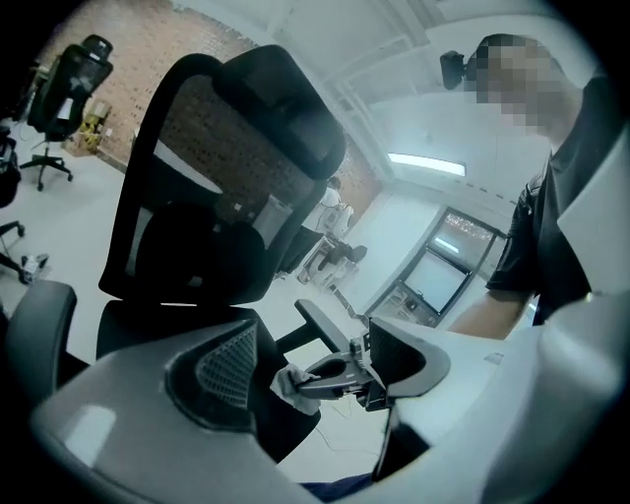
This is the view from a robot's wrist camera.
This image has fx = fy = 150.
Prompt: Roughly how far is the point at (429, 306) from the point at (386, 237) in the actual scene? I need it in meters.
Response: From the point at (429, 306) to the point at (386, 237) it is 1.66 metres.

Prompt: If I'm looking through this camera, how far away is the point at (259, 258)? I need it in meters.
Response: From the look of it, the point at (259, 258) is 0.46 metres from the camera.

Prompt: Which is the more faraway one, the point at (273, 187) or the point at (429, 306)?
Response: Of the point at (273, 187) and the point at (429, 306), the more distant from the viewpoint is the point at (429, 306).

